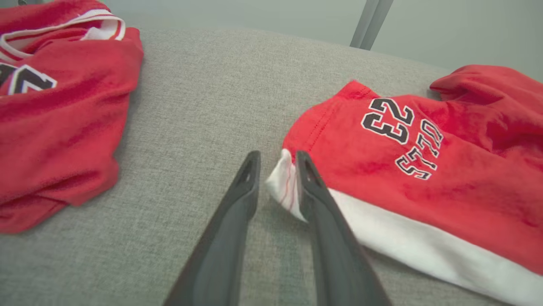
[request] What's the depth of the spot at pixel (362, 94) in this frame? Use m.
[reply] approx. 0.177 m
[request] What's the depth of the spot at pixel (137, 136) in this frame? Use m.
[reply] approx. 0.145 m
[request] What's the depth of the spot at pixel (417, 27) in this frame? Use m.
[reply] approx. 0.549 m
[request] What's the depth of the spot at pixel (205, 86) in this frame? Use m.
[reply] approx. 0.189 m
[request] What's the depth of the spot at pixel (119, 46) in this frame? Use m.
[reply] approx. 0.158 m
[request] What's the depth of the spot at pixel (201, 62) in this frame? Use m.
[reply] approx. 0.216 m
